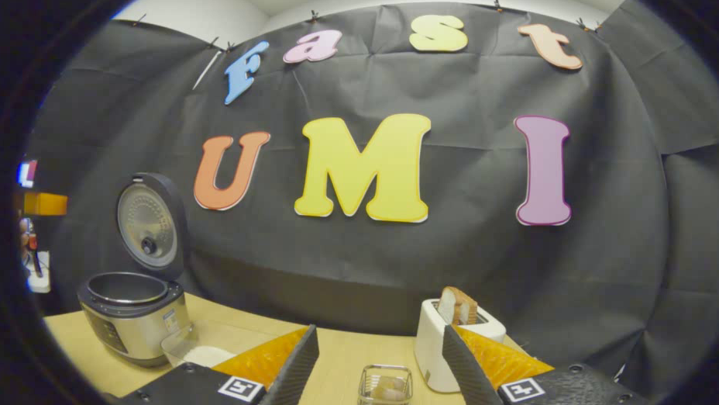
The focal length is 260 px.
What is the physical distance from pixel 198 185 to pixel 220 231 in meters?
0.242

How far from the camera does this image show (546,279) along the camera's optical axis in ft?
1.586

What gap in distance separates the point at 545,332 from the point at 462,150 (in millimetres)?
594

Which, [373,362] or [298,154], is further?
[298,154]

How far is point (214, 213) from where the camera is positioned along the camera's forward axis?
2.482 feet

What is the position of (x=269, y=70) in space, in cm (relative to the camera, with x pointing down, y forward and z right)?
(-60.5, 84.7, -36.1)

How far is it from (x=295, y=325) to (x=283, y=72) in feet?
3.197

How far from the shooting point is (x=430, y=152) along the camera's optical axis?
588mm

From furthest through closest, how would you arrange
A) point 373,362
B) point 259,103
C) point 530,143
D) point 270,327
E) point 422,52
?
point 259,103 → point 422,52 → point 270,327 → point 530,143 → point 373,362

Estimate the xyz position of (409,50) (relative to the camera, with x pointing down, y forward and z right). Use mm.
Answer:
(-574, 686, 146)

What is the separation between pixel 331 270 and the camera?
2.012 feet

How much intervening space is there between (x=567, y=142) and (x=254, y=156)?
895mm

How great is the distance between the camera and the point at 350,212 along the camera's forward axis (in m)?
0.626

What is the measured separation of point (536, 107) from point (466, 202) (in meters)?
0.374

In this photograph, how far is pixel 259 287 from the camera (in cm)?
67.3

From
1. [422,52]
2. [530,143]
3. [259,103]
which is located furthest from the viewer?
[259,103]

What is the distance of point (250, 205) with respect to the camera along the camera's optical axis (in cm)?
72.0

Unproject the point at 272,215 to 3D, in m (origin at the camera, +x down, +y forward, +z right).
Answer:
(0.034, 0.693, -0.246)

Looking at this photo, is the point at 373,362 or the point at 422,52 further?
the point at 422,52

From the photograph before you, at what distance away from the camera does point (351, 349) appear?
1.673 feet

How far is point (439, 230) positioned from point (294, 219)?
0.377 meters

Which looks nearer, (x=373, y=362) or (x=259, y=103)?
(x=373, y=362)

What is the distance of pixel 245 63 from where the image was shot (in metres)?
0.917
